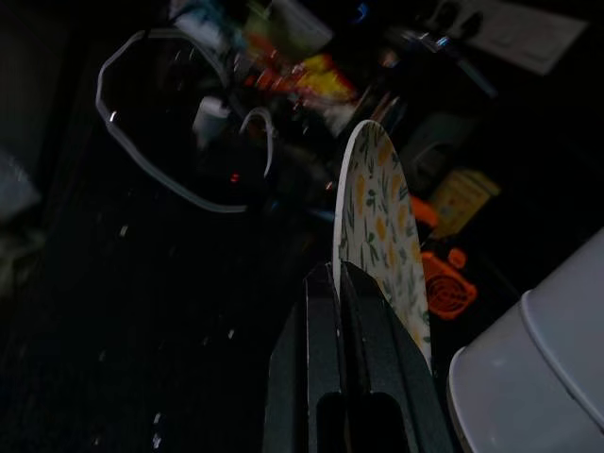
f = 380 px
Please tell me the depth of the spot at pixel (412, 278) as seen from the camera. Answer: approximately 223 millimetres
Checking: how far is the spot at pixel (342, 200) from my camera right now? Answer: approximately 132 millimetres
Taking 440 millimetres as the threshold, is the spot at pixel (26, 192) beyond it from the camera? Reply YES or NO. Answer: YES
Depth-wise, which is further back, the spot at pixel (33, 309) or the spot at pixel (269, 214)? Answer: the spot at pixel (269, 214)
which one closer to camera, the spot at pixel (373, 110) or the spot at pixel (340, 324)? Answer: the spot at pixel (340, 324)
